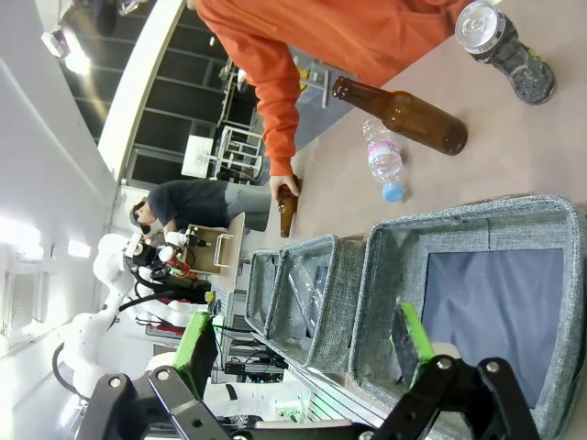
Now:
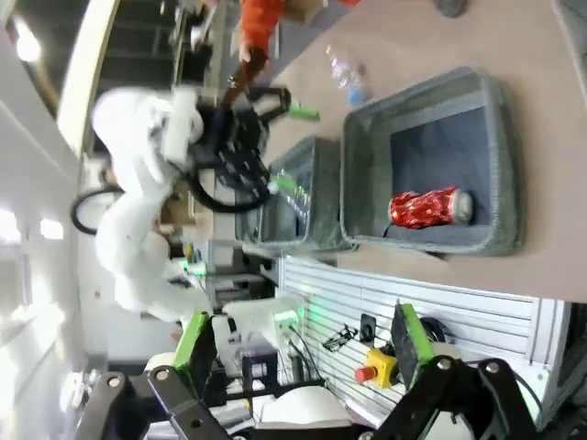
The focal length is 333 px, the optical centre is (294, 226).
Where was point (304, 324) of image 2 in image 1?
[307, 417]
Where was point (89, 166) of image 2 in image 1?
[126, 191]
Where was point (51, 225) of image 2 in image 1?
[78, 247]
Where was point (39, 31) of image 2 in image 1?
[91, 49]
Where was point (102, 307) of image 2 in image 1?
[119, 334]
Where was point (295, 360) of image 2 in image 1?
out of view
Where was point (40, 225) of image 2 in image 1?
[68, 245]
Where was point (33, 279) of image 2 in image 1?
[51, 296]
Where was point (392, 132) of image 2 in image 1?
[431, 251]
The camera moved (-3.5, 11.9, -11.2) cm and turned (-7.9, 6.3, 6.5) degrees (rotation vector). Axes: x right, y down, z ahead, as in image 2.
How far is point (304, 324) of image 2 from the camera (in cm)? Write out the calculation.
In image 1: (307, 417)
Lens distortion: too large to triangulate
Estimated depth ≈ 111.2 cm
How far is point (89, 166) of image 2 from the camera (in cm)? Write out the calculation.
In image 1: (126, 191)
Lens distortion: too large to triangulate
Estimated depth ≈ 518.4 cm
